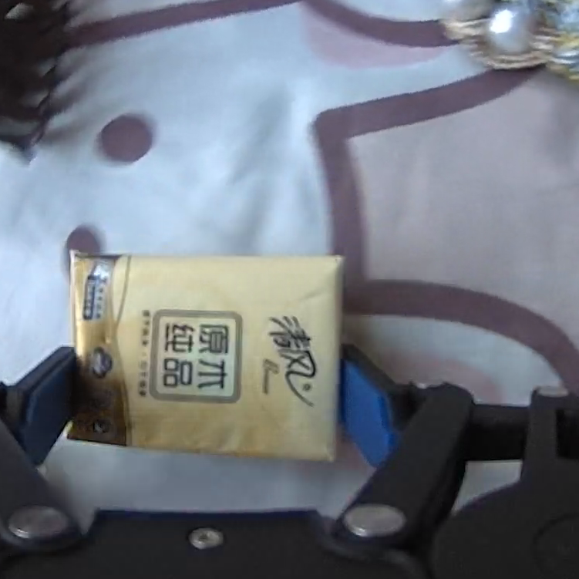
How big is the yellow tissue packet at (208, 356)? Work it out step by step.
Physical size ≈ 6.0 cm
Edge pixels: (76, 354), (339, 358)
Size in the image = √((339 − 76)² + (358 − 354)²) = 263 px
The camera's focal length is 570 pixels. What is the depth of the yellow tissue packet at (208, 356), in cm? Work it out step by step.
Distance = focal length × physical size / size in the image = 570 × 6.0 / 263 = 13.0 cm
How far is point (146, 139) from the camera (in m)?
0.196
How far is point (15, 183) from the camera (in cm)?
20.1
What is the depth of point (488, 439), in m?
0.082
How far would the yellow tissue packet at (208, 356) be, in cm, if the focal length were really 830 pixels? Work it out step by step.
Distance = focal length × physical size / size in the image = 830 × 6.0 / 263 = 18.9 cm
